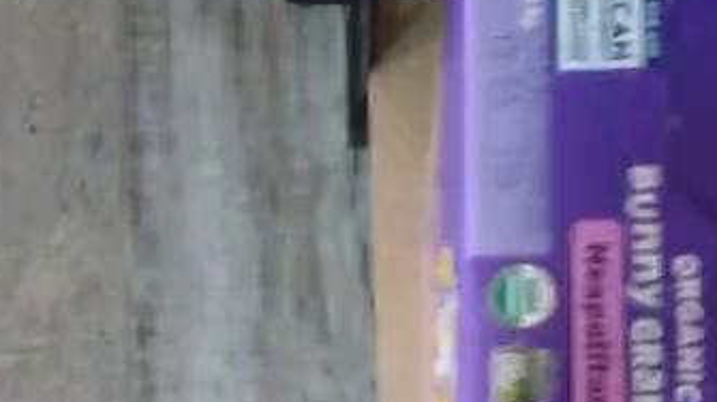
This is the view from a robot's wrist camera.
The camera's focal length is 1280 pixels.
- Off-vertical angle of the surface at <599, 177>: 86 deg
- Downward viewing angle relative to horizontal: 79 deg
